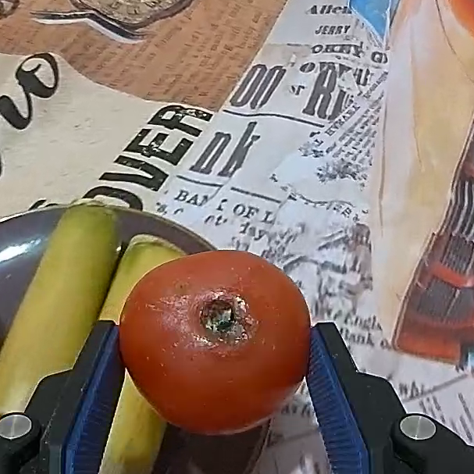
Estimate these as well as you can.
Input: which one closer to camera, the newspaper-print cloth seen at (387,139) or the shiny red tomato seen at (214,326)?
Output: The shiny red tomato.
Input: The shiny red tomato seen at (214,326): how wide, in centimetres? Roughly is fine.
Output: 4 centimeters.
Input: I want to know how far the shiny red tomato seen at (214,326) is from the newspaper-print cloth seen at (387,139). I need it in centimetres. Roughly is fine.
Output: 24 centimeters.
